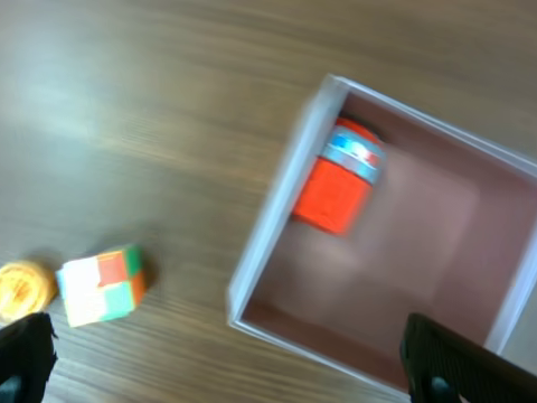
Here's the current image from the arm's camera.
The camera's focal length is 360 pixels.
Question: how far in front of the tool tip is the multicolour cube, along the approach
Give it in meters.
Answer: 0.167

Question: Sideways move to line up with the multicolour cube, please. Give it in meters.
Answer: left: 0.105

